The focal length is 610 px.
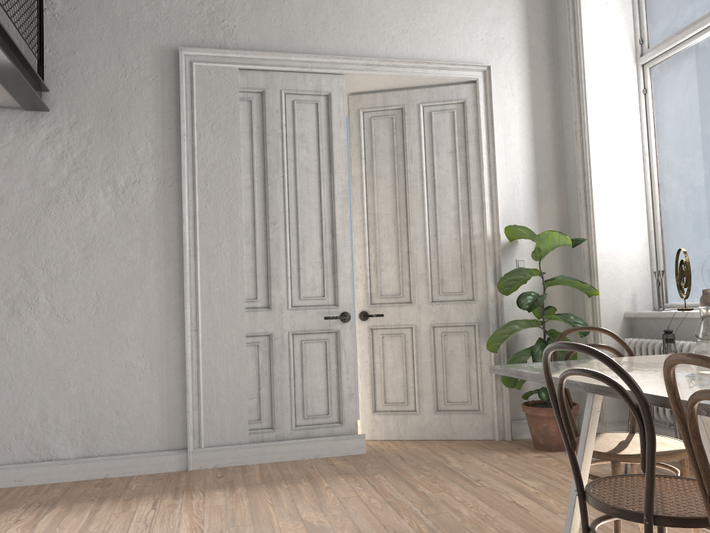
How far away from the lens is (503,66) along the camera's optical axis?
494 centimetres

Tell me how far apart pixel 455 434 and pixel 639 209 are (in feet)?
7.33

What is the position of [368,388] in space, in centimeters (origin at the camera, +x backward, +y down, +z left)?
(-490, 93, -11)

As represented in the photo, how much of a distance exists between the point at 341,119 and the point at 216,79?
95cm

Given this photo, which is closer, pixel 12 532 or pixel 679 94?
pixel 12 532

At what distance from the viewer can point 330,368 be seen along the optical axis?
4.49m

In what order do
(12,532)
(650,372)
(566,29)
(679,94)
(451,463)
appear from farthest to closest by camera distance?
(566,29) → (679,94) → (451,463) → (12,532) → (650,372)

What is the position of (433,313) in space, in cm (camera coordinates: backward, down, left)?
(-485, 33, -62)

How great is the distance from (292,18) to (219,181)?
4.44 ft

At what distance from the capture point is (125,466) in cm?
407

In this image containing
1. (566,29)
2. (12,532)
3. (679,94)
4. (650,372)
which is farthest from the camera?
(566,29)

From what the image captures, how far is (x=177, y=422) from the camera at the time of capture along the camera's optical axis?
4.19 metres

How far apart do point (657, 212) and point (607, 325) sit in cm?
95

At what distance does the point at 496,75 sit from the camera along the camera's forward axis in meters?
4.92

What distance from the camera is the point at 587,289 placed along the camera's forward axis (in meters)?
4.44

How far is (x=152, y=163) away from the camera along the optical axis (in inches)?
168

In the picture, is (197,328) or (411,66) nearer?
(197,328)

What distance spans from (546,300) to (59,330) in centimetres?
356

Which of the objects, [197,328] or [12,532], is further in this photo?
[197,328]

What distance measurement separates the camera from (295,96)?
458 cm

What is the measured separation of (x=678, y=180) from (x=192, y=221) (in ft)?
11.5

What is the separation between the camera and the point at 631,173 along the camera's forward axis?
472 centimetres

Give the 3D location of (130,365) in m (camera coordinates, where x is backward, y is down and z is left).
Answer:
(-4.15, 0.63, 1.51)
